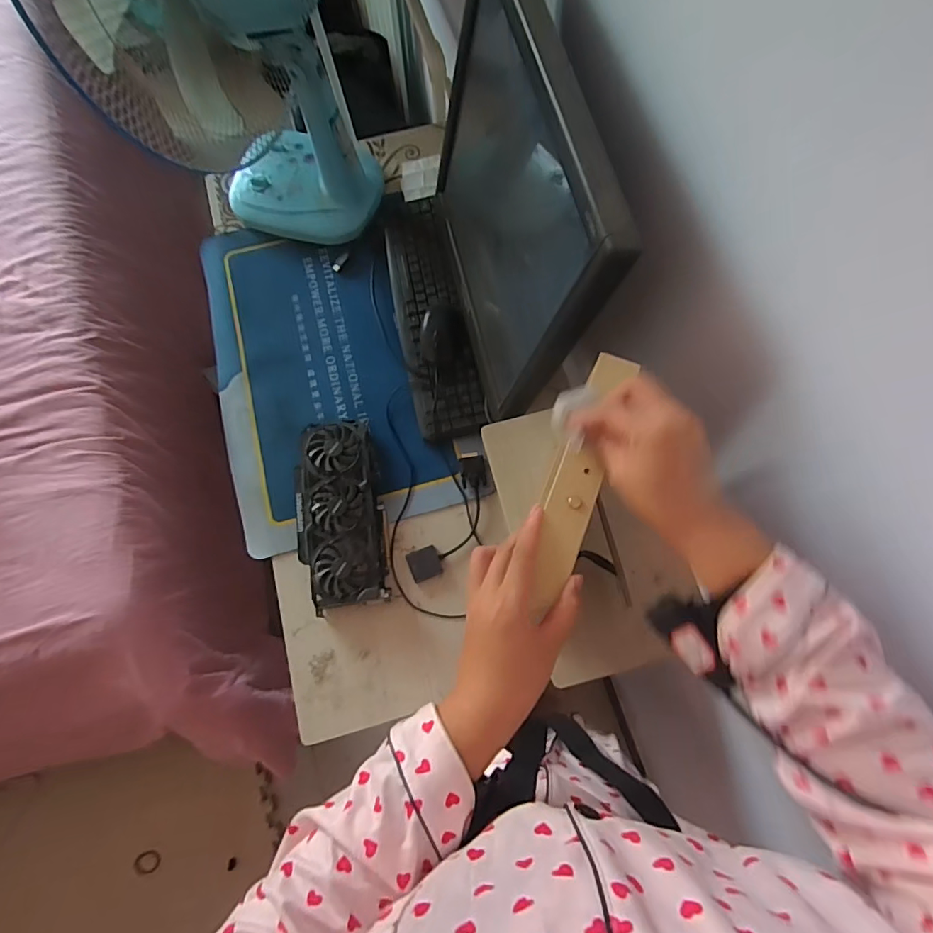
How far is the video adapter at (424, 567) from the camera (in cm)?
72.6
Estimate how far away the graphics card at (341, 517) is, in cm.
73.6
